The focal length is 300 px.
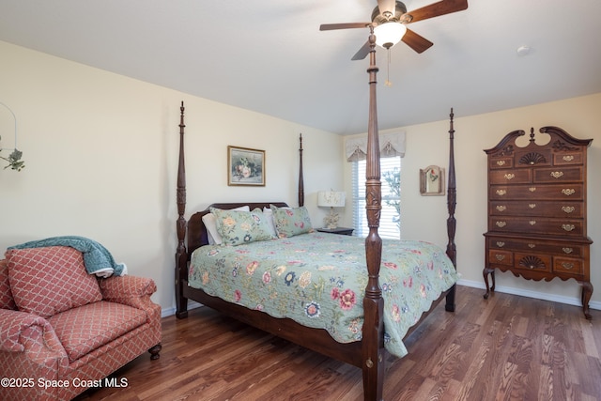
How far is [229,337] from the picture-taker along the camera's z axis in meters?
2.66

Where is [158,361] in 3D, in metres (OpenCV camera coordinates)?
(-1.08, 1.22, 2.25)

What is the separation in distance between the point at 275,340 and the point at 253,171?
2150mm

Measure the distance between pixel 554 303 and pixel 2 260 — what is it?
520 cm

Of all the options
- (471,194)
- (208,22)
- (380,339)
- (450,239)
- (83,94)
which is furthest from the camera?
(471,194)

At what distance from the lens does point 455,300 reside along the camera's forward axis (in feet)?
11.7

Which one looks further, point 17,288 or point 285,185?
point 285,185

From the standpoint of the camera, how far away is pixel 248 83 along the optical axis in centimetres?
318

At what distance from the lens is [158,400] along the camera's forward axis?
1812mm

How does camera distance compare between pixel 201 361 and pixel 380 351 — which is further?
pixel 201 361

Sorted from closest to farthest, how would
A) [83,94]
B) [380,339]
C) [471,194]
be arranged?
1. [380,339]
2. [83,94]
3. [471,194]

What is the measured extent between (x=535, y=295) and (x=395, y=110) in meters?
2.91

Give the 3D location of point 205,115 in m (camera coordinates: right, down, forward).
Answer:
(-1.12, -0.99, 3.47)

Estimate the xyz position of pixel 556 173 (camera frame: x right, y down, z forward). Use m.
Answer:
(2.79, -0.30, 3.23)

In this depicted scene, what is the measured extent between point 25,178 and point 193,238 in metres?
1.46

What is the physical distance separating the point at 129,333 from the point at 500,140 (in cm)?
443

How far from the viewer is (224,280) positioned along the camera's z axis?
2594mm

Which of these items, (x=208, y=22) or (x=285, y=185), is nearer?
(x=208, y=22)

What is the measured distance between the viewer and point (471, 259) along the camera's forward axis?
162 inches

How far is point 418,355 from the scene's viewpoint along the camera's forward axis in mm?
2352

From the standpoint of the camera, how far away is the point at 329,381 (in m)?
2.02

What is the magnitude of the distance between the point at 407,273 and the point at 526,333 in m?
1.50

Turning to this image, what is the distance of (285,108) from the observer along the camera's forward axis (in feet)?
12.9
